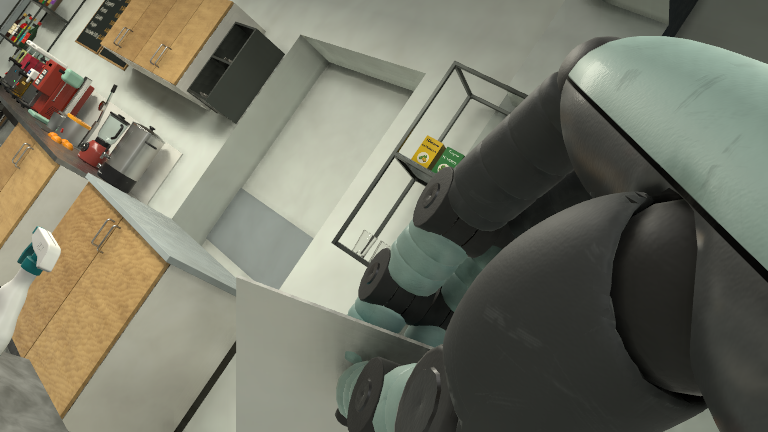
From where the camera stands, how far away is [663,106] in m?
0.087

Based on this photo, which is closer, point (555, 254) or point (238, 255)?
point (555, 254)

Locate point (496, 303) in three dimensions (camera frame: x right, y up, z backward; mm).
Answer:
(14, -11, -87)

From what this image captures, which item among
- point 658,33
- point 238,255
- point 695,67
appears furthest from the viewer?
point 238,255

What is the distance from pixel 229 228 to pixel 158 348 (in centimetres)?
125.6

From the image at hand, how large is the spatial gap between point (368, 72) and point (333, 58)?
332mm

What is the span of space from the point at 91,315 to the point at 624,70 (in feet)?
10.713

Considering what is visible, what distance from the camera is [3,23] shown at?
7132mm

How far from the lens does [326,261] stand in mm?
3141

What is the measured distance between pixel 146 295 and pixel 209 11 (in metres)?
2.183

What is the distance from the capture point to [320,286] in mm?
3091

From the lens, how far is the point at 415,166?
2.639 metres

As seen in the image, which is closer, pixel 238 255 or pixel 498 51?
pixel 498 51

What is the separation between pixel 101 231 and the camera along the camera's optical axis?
10.951ft

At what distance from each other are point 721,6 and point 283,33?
2.522 metres

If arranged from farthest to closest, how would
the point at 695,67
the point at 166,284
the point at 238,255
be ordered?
the point at 238,255, the point at 166,284, the point at 695,67

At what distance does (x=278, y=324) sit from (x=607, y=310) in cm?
10.9

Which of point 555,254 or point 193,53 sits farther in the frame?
point 193,53

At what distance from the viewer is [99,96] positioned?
18.031ft

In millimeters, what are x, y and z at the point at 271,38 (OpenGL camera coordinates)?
(-711, 1122, -4345)

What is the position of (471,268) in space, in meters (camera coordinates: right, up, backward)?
(0.021, -0.013, -0.168)

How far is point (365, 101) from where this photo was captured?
3964mm

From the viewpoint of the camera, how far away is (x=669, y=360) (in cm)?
7.3
